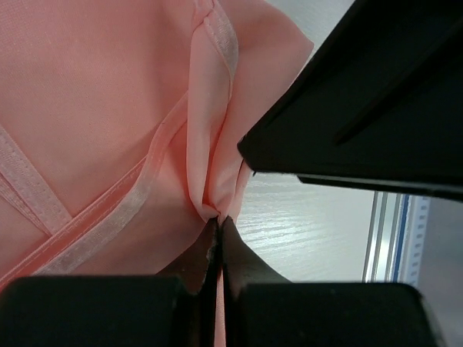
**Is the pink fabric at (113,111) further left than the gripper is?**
Yes.

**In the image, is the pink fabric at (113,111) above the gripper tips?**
Yes.

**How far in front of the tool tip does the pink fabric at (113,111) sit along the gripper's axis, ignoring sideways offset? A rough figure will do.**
2 centimetres.

